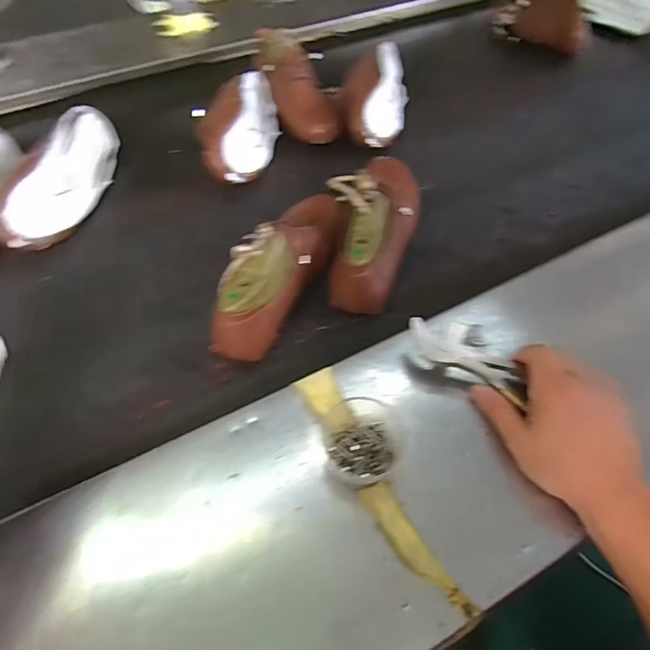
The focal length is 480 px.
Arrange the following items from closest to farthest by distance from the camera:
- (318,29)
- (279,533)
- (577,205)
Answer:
1. (279,533)
2. (577,205)
3. (318,29)

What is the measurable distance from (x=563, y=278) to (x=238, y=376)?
38.4 cm

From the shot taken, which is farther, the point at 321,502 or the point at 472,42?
the point at 472,42

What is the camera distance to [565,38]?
86.6cm

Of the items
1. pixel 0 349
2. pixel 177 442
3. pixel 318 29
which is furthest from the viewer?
pixel 318 29

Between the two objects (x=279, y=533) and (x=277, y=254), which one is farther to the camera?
(x=277, y=254)

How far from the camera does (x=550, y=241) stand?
1.905 feet

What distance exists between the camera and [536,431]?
0.37m

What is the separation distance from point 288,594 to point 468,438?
18.8cm

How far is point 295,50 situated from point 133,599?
723 mm

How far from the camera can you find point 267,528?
361 mm

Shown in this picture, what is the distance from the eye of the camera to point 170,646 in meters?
0.32

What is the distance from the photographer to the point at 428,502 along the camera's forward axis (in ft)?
1.24

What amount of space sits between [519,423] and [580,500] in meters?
0.07

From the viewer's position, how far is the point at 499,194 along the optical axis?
2.088 feet

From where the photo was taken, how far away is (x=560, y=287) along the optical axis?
0.55 meters

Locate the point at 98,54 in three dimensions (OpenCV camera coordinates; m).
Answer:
(-0.390, -0.466, 0.822)

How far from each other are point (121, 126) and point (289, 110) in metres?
0.25

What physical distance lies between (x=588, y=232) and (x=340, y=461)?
0.42 meters

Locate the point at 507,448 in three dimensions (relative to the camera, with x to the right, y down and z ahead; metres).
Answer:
(0.150, 0.102, 0.393)

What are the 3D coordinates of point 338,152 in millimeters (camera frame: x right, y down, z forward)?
(20, -254, 702)

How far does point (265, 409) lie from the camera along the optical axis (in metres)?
0.42

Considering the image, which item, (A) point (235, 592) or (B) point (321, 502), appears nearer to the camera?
(A) point (235, 592)
